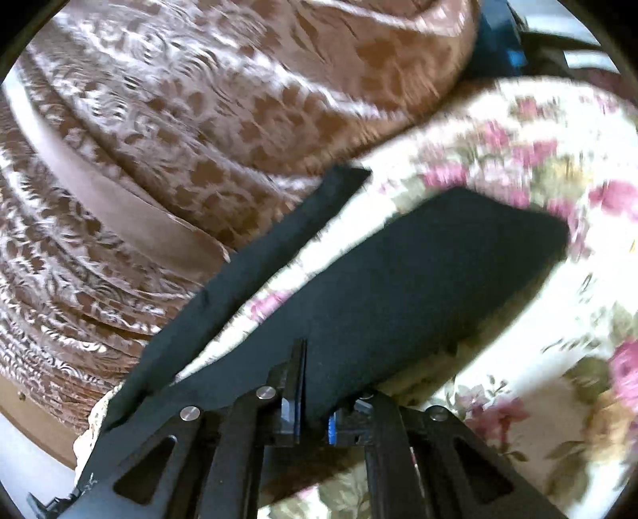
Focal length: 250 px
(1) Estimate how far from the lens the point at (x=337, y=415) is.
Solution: Around 7.8 centimeters
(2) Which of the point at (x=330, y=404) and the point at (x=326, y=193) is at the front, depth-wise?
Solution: The point at (x=330, y=404)
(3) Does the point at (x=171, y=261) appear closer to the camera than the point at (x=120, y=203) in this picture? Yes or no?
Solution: No
